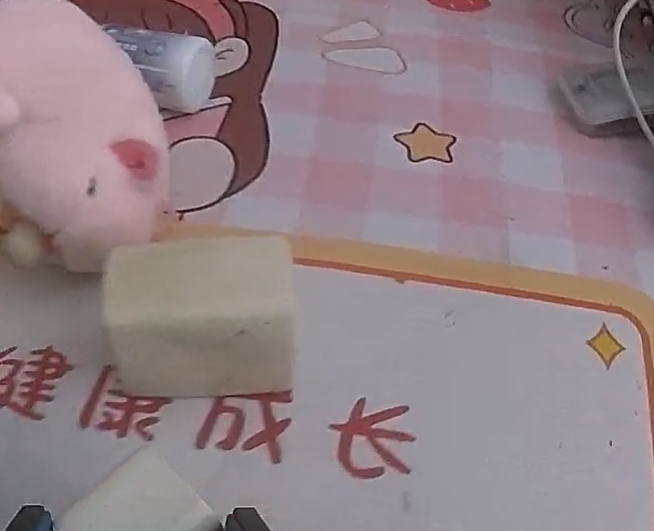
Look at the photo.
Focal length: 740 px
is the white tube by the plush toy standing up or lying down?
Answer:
It's lying on its side.
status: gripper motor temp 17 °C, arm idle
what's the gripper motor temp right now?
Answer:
17 °C
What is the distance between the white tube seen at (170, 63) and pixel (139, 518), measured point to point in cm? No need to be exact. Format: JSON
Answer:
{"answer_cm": 21}
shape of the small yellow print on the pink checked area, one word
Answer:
Star
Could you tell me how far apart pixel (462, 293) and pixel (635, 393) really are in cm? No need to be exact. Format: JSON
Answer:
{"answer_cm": 7}
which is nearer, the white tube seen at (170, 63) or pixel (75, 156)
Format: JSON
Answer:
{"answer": "pixel (75, 156)"}
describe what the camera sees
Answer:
A cream-colored block sits on a printed mat with red Chinese characters, next to a pink plush toy and a white tube, with gripper tips at the bottom edge.
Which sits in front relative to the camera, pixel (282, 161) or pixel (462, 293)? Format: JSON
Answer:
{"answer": "pixel (462, 293)"}
